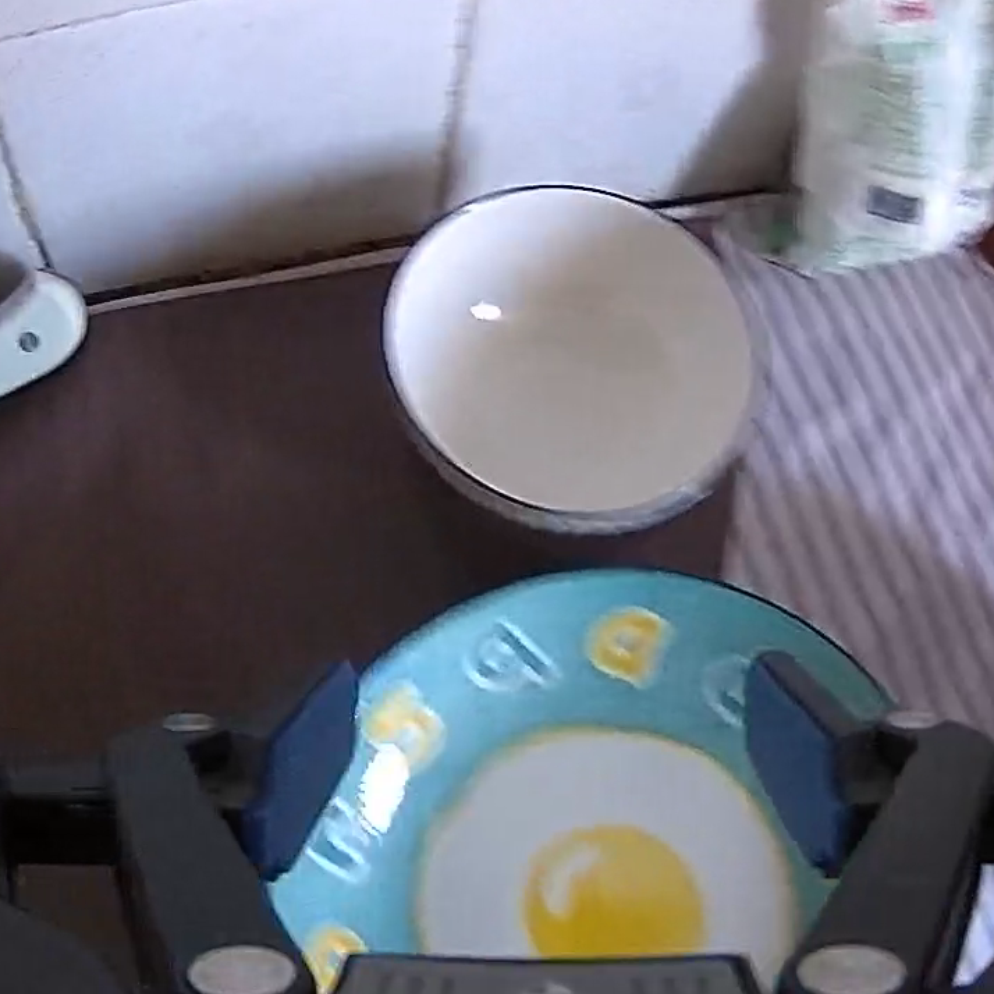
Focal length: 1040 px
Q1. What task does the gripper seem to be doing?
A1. It seems to be picking up or putting down a decorated dish.

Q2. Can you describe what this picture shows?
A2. A gripper with two jaws is over a teal dish decorated with letters and a yellow circle on white, with a pale bowl behind it on a dark surface, a striped cloth to the right and a tiled wall at the back.

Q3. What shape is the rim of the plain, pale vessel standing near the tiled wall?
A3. Its rim is round.

Q4. From where the camera stands, is the bowl @ x=568, y=357 or the plate @ x=599, y=824 closer?
A4. Closer: the plate

Q5. Find the true width of the bowl @ x=568, y=357.
A5. My estimate is 12.3 centimeters.

